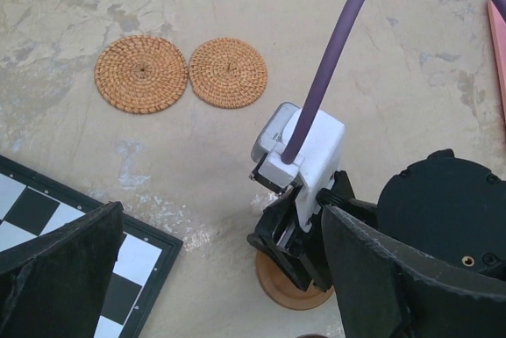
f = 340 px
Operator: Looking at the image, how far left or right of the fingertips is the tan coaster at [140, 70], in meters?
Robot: left: 0.108 m
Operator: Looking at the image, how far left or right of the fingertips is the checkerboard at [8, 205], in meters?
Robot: left: 0.207 m
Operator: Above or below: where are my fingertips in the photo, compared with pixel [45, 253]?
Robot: above
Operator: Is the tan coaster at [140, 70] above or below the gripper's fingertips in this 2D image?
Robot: above
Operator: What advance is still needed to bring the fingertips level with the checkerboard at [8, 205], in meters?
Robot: roughly 0.096 m
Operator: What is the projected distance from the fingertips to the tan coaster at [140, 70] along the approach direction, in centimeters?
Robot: roughly 26.5 cm
